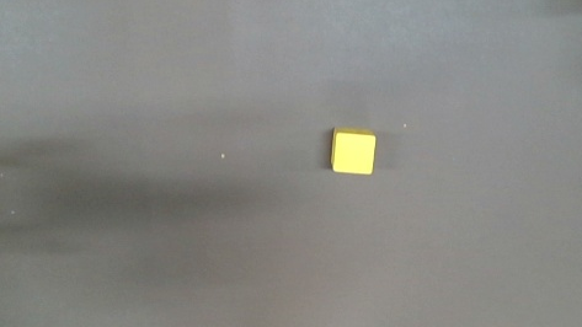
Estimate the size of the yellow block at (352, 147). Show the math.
Physical size ≈ 5.7 cm
Endpoints: (351, 174), (354, 129)
Size in pixels = sqrt((354 - 351)^2 + (174 - 129)^2) = 45 px
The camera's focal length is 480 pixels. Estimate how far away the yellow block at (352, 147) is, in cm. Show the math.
Distance = focal length * physical size / size in pixels = 480 * 5.7 / 45 = 60.8 cm
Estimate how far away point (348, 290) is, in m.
0.696
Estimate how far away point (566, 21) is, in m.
0.595
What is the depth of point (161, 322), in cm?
71.7
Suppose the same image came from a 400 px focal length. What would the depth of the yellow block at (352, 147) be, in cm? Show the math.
Distance = focal length * physical size / size in pixels = 400 * 5.7 / 45 = 50.7 cm
